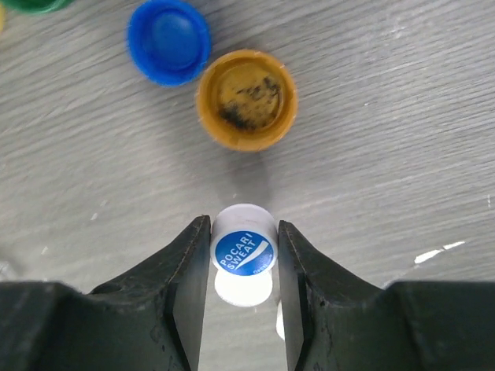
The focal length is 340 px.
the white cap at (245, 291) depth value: 0.182 m.
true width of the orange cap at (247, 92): 0.040 m.
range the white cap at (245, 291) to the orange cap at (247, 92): 0.103 m.
